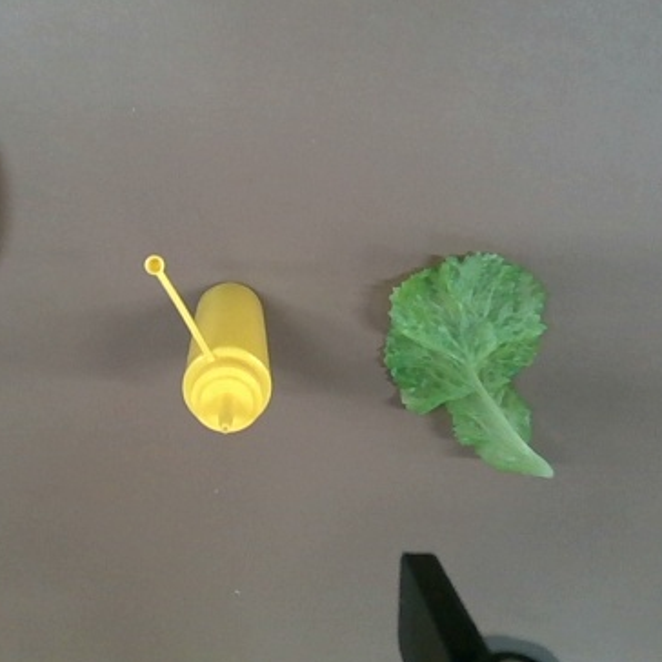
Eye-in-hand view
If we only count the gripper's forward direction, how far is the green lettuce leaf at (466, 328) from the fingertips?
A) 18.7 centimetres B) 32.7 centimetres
B
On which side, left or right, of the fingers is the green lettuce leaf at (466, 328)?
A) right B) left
A
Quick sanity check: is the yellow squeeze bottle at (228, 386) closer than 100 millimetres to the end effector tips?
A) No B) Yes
A
